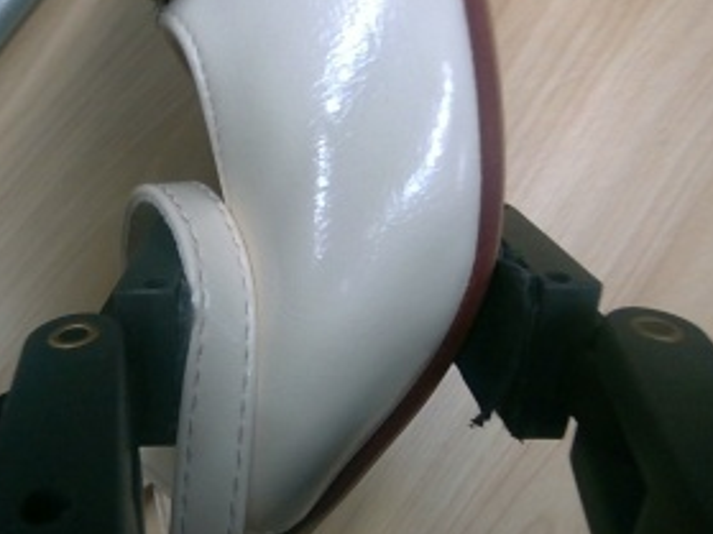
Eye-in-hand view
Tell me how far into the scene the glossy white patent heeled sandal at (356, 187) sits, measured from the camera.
approximately 7.4 cm
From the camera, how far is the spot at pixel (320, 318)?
approximately 7.5 cm
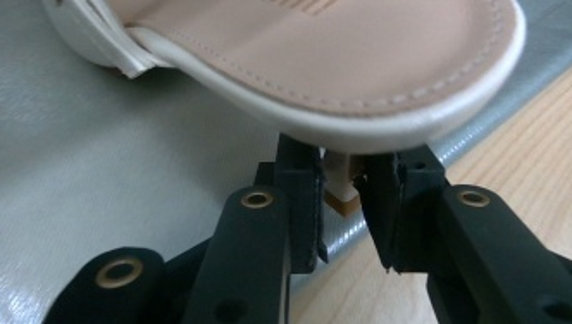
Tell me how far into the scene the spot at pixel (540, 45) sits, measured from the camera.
approximately 16.8 cm
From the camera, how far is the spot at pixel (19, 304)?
approximately 12.6 cm
